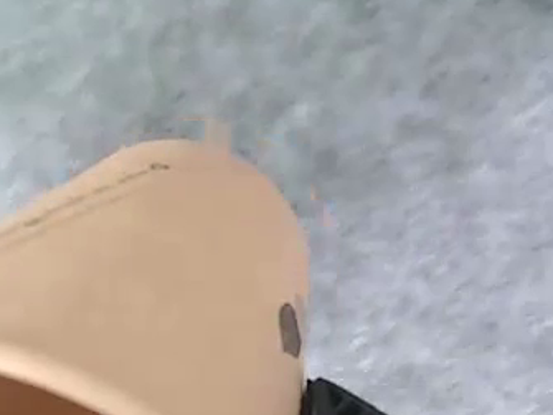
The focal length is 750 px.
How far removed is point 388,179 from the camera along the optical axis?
18.9 cm

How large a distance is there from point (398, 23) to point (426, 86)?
16mm

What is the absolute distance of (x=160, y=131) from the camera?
0.193 m

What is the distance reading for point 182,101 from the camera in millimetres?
189

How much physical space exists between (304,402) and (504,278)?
0.291 feet

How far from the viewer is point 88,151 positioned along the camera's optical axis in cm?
19.8

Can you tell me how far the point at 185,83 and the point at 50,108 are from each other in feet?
0.117

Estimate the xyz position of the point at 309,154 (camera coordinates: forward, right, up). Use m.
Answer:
(0.189, 0.008, 0.013)

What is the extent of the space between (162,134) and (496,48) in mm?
83

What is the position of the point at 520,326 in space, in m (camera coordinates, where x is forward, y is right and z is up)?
(0.199, 0.066, -0.032)

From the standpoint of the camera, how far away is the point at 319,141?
0.615 feet

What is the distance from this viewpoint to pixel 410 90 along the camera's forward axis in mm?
179

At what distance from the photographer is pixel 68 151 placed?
7.82 inches

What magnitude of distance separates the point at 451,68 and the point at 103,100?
8.5 centimetres

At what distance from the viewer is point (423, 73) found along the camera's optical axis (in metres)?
0.177

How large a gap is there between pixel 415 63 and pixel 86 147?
0.085m

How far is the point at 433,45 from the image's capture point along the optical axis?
174 mm

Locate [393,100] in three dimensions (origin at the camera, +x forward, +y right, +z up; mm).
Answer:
(180, 28, 26)
